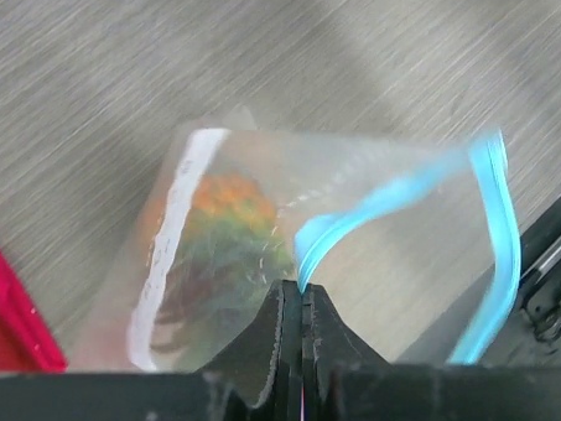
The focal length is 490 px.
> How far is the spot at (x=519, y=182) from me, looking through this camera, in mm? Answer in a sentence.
I'd say 479 millimetres.
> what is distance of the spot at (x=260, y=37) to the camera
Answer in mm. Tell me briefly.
Depth: 417 millimetres.
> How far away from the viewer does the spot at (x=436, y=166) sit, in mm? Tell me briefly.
457 millimetres from the camera.
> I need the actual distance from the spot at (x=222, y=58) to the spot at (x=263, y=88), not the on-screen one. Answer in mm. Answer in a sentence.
The distance is about 41 millimetres.
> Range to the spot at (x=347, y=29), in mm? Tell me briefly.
Approximately 434 millimetres.
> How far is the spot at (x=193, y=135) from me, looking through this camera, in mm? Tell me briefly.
406 millimetres.
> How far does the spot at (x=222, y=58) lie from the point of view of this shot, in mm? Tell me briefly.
About 410 millimetres.
